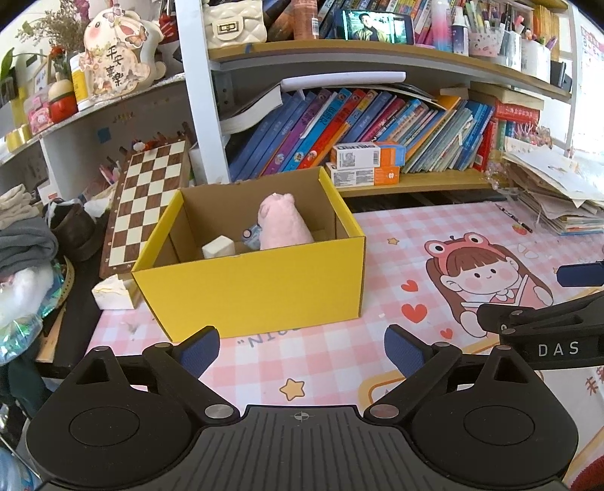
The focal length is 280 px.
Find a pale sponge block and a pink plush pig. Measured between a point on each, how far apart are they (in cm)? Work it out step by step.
Pale sponge block: pixel (221, 246), depth ≈ 38.6 cm
Pink plush pig: pixel (284, 227), depth ≈ 37.3 cm
Offset in the image plane ≈ 9.3 cm
Depth offset = 38.6 - 37.3 = 1.3 cm
Total distance = √(offset in the image plane² + depth offset²) = √(9.3² + 1.3²) = 9.4 cm
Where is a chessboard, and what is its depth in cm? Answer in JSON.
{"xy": [154, 174], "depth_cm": 45.7}
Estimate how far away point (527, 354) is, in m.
0.091
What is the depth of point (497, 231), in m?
0.463
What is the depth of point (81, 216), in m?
0.370
